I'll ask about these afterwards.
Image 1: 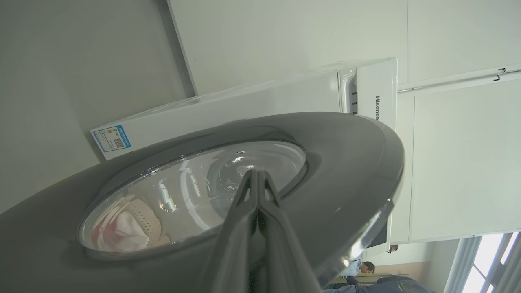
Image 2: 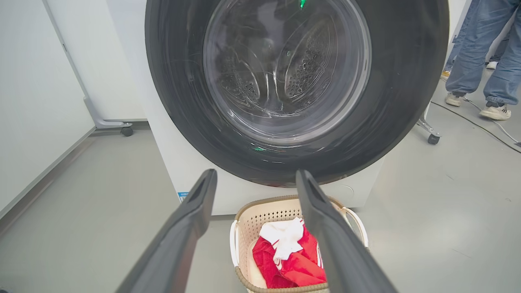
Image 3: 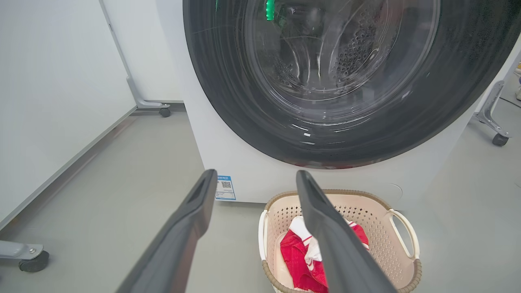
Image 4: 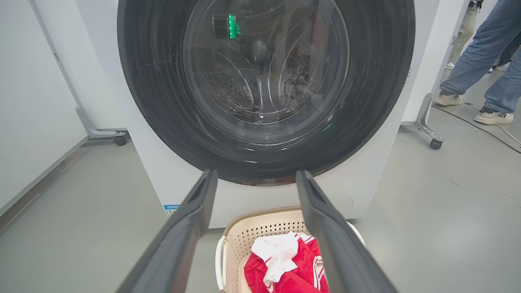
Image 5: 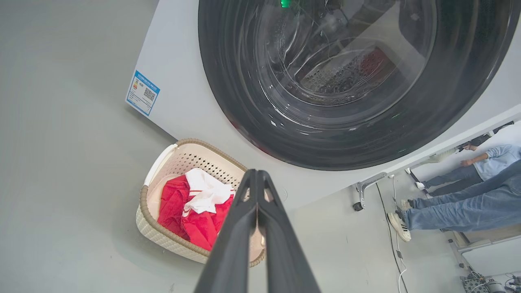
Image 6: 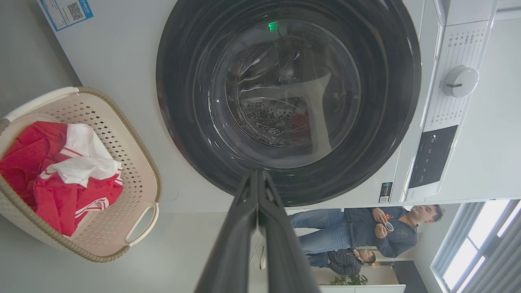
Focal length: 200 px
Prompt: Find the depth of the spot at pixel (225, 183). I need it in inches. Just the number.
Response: 16.3

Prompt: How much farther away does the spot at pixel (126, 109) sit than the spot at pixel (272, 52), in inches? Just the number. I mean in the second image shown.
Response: 22.6

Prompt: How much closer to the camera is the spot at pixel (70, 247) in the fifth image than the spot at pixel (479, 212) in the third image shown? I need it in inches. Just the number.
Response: 8.5

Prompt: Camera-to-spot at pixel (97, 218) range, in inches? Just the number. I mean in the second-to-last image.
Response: 14.5

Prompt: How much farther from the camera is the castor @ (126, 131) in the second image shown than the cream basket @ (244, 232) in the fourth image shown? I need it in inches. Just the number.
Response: 20.8

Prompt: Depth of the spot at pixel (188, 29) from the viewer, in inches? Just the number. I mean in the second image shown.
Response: 12.6

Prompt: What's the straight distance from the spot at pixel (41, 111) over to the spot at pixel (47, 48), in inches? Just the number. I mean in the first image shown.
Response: 7.4

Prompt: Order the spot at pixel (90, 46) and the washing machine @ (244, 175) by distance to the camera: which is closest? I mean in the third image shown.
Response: washing machine @ (244, 175)

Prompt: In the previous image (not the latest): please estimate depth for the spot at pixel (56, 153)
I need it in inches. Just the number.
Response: 14.8

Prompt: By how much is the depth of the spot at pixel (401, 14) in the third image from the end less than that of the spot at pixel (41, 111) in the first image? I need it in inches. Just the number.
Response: 7.9

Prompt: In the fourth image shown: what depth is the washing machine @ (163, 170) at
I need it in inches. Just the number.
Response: 17.4

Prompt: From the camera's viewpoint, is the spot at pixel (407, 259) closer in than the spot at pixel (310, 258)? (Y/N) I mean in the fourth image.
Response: N

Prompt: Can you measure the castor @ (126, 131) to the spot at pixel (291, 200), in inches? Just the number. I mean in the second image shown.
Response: 36.4

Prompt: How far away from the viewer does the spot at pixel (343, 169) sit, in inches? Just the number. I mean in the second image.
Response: 16.4

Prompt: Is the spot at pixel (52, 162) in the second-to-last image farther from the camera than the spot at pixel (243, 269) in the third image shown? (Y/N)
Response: N

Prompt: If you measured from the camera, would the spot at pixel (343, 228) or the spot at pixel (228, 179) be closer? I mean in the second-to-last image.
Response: spot at pixel (228, 179)

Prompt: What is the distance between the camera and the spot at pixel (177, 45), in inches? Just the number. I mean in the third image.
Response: 12.9

